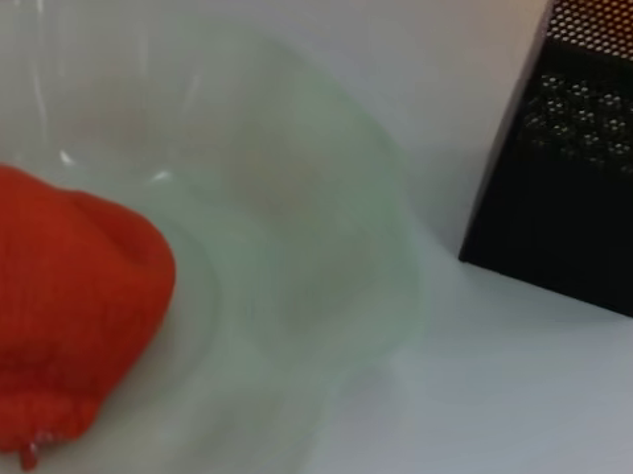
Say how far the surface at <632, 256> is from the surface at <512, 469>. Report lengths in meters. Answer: About 0.086 meters.
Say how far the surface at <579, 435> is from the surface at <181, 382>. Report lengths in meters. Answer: About 0.137 meters.
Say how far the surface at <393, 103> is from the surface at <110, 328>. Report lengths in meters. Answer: About 0.189 meters.
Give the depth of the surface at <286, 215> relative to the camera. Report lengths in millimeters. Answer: Approximately 310 millimeters.
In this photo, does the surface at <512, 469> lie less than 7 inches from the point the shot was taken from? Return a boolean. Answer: False
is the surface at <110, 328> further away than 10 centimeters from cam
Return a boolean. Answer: True
